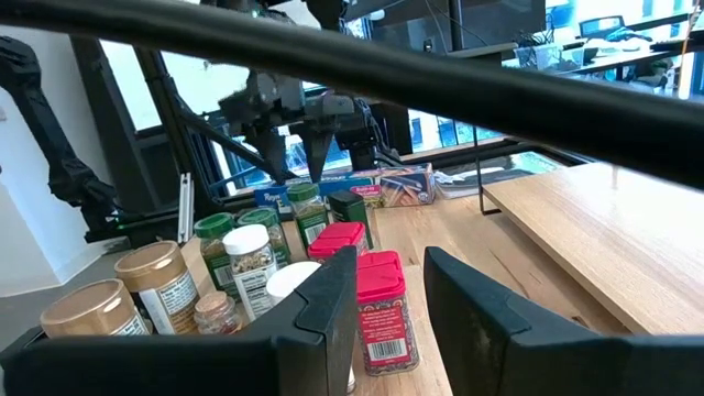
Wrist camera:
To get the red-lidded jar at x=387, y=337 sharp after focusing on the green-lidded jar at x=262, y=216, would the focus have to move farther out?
no

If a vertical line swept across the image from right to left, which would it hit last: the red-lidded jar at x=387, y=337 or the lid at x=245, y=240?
the lid

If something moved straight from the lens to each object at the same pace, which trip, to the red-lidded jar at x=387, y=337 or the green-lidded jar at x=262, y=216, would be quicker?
the red-lidded jar

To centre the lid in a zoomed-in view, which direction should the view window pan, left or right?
left

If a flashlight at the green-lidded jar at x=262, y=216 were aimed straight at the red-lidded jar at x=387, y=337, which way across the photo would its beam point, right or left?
right

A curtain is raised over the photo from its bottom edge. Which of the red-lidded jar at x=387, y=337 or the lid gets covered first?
the red-lidded jar

